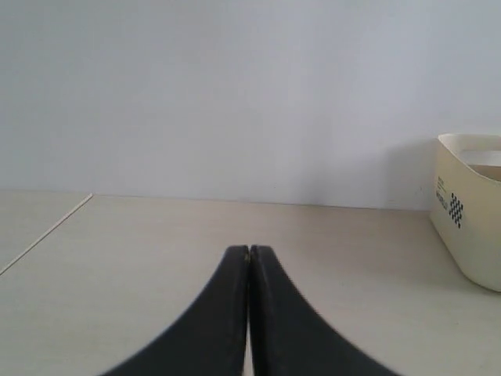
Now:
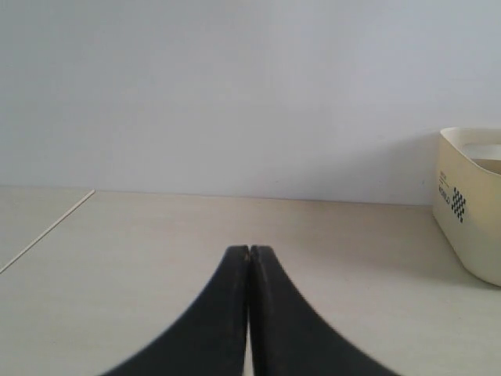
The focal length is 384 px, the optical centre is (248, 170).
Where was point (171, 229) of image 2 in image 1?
[168, 233]
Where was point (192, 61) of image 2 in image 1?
[191, 65]
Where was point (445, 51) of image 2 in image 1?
[443, 57]
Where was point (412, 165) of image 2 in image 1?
[410, 171]
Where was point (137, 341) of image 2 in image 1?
[132, 345]
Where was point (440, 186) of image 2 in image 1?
[437, 192]
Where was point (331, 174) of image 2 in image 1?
[329, 179]
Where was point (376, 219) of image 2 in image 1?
[373, 225]
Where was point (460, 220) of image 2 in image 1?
[458, 226]
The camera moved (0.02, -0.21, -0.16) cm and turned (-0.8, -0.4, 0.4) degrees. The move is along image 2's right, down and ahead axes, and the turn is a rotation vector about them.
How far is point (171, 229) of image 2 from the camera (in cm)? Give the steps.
Match in image 1: (168, 233)
Lens distortion: small
Corrected for the turn = (168, 233) rotated by (0.8, 0.4, -0.4) degrees = (171, 228)
Shift in y = 228 - 229 = -1 px, too small to triangulate
Depth ~ 60.6 cm
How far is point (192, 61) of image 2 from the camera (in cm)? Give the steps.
Match in image 1: (191, 65)
Lens distortion: small
Corrected for the turn = (191, 65) rotated by (0.8, 0.4, -0.4) degrees = (193, 60)
Shift in x = 193 - 192 = 1 px, too small to triangulate
Depth ~ 61.6 cm
